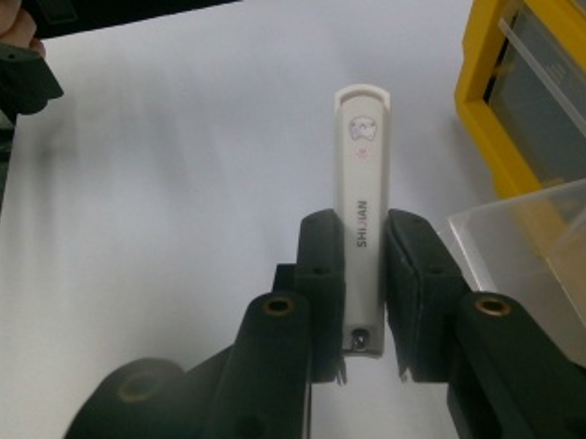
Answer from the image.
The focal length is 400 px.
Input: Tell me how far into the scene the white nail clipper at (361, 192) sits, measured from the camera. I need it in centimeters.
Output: 8.3 cm
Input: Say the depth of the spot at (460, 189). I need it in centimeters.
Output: 26.9 cm
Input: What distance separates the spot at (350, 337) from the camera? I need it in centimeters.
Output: 8.8 cm
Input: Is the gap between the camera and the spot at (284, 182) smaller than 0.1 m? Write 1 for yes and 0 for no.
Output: 0
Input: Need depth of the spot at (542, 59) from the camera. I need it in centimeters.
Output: 19.3 cm
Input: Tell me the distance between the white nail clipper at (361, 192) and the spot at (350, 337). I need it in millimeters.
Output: 32 mm
